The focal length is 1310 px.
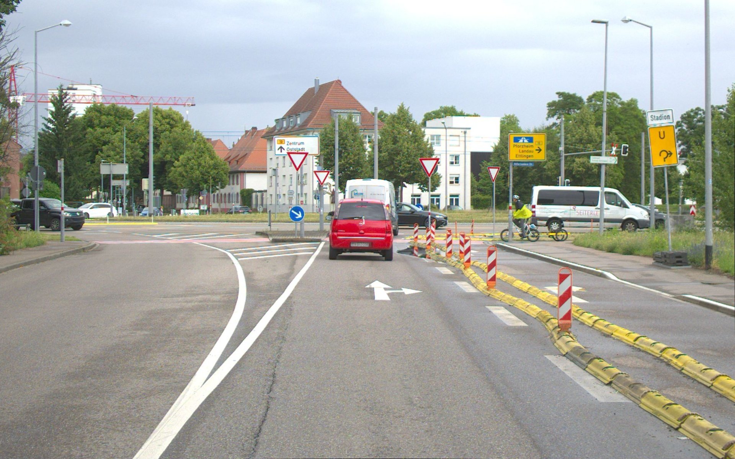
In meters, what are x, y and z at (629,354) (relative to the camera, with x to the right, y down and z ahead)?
(2.66, 1.29, 13.18)

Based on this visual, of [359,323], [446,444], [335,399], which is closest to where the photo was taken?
[446,444]

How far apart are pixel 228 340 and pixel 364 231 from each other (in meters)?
19.6

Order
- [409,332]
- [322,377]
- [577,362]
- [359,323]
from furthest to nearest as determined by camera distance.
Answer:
[359,323] > [409,332] > [577,362] > [322,377]

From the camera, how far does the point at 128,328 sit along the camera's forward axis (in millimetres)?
15958

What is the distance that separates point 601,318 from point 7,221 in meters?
24.9

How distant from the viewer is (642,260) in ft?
107

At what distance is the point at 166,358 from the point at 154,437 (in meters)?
4.29

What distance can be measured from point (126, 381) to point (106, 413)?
65.5 inches

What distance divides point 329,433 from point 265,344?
207 inches

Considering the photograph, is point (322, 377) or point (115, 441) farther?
point (322, 377)

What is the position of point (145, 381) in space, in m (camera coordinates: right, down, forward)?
(-1.87, 1.33, 11.16)

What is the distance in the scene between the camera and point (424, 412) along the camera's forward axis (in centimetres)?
951

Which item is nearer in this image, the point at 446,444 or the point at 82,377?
the point at 446,444

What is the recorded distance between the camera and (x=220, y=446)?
26.7 ft

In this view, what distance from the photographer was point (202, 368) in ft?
39.0

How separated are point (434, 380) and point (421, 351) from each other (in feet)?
6.90

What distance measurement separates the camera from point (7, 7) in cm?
5013

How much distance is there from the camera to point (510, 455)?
25.9 feet

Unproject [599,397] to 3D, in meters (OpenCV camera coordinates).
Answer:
(1.82, 1.34, 10.19)

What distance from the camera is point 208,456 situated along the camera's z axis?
7.82m

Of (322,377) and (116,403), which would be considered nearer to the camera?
(116,403)

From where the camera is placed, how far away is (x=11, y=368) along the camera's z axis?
476 inches
